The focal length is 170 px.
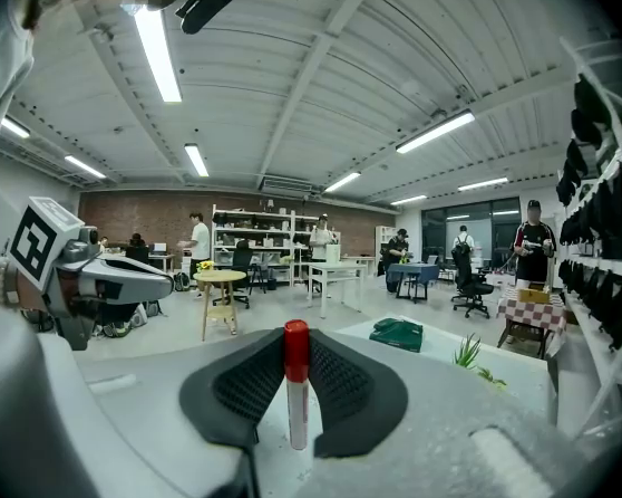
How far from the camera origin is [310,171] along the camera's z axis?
12.132 ft

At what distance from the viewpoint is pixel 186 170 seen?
10.100ft

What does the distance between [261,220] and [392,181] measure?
3.54m

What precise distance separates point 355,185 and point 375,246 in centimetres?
211.9

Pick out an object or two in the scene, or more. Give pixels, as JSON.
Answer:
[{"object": "pen", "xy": [294, 404]}]

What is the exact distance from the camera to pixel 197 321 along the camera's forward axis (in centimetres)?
189.1

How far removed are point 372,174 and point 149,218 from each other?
5.74m

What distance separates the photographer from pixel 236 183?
4.06 meters

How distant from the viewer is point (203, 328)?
58.79 inches

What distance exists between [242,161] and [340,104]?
229.5 centimetres

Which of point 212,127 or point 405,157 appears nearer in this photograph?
point 212,127

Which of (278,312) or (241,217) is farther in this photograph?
(241,217)

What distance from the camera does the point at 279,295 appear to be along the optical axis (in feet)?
11.20

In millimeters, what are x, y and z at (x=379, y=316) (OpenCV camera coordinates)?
(1077, 1044, 2452)

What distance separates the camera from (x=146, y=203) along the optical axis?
3.17m

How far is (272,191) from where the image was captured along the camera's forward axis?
4.36m

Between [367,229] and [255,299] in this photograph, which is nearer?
[255,299]

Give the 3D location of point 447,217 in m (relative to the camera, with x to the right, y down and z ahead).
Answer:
(4.153, -0.946, 4.366)
